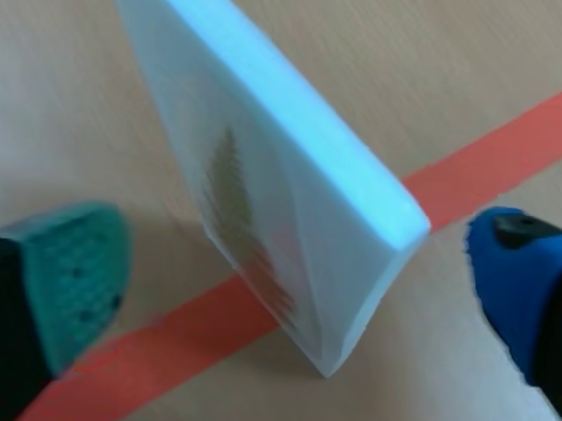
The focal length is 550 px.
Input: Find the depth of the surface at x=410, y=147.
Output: Looks like 18.2 centimeters.
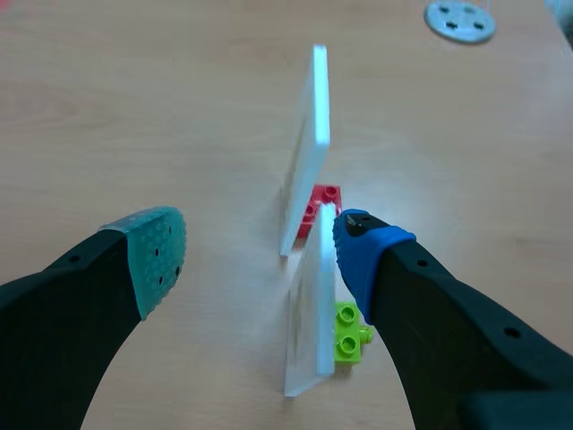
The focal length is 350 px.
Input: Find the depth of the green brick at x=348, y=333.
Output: Looks like 21.1 centimeters.
